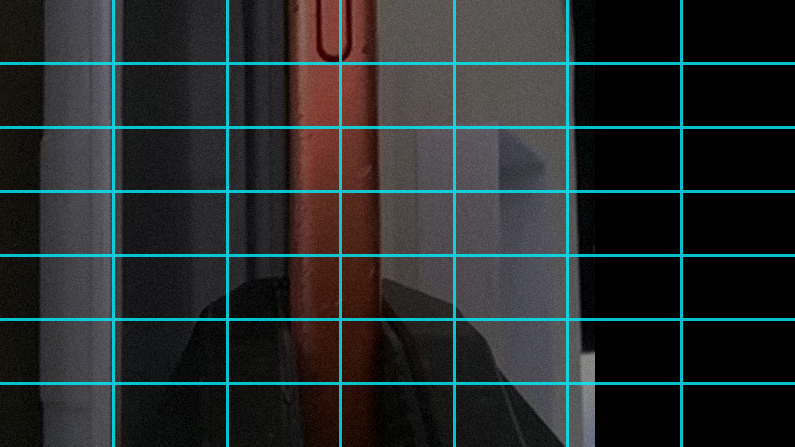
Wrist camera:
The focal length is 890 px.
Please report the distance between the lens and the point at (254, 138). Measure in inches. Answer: 4.9 in
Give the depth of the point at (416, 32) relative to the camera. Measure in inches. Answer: 12.0 in
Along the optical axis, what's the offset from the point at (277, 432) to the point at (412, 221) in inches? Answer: 8.6 in
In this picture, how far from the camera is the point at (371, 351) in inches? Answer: 3.1 in
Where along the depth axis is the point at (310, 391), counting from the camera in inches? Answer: 3.0 in
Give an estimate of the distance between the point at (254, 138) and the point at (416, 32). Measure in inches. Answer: 7.6 in
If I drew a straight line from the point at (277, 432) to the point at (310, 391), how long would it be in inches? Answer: 0.5 in
